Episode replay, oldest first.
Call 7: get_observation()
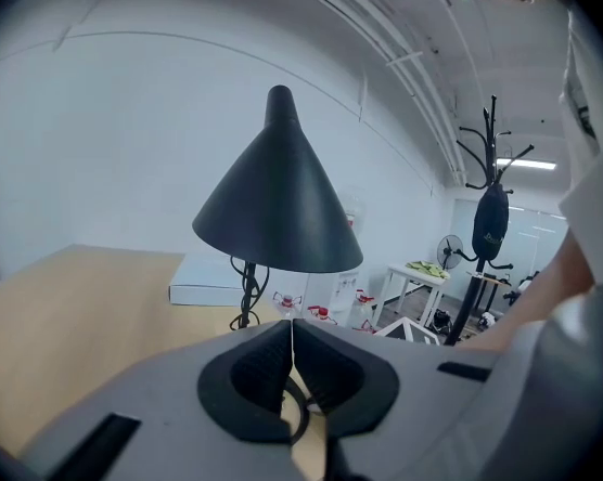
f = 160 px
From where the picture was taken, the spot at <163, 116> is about 0.58 m away.
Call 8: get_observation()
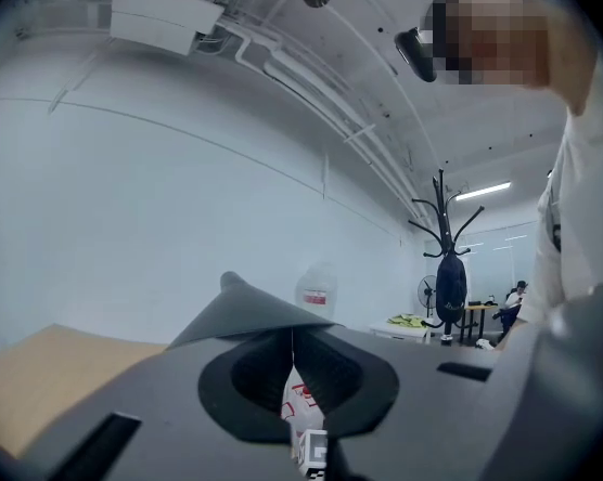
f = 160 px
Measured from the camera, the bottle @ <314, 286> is 1.24 m away.
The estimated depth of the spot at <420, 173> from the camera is 3.37 m.
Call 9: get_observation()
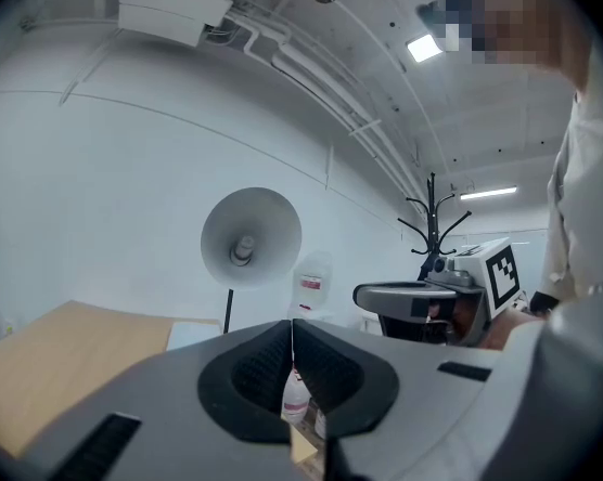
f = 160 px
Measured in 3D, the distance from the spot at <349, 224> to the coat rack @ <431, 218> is 1.30 m.
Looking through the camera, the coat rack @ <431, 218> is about 0.73 m away.
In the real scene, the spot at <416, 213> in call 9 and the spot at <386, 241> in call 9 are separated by 2.25 m, point to point.
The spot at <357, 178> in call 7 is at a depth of 1.45 m.
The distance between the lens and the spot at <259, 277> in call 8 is 1.15 m.
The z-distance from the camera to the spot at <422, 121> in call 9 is 2.12 m.
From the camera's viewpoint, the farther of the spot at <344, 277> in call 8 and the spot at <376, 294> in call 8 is the spot at <376, 294> in call 8.
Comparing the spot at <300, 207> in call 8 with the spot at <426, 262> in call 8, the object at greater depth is the spot at <426, 262> in call 8.
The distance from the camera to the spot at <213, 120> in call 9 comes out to 1.03 m.
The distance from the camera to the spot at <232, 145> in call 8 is 1.14 m.
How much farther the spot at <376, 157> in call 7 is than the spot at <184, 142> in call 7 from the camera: 0.88 m.
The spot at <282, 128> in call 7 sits 0.14 m from the camera.
